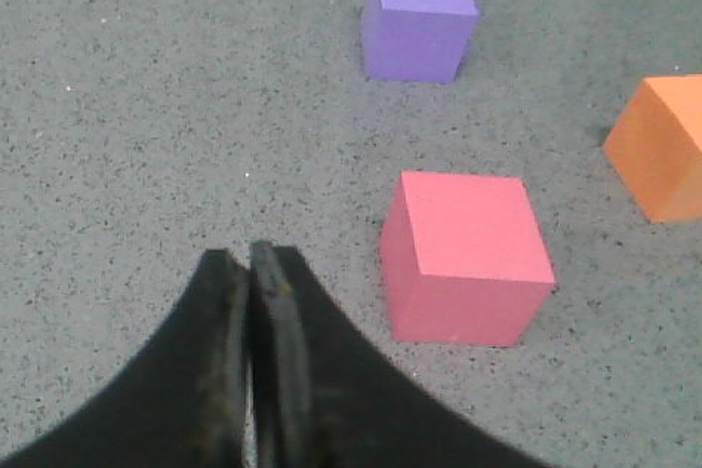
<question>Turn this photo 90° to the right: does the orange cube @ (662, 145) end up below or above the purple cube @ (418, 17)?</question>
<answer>below</answer>
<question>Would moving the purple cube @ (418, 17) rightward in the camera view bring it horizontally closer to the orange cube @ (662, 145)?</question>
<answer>yes</answer>
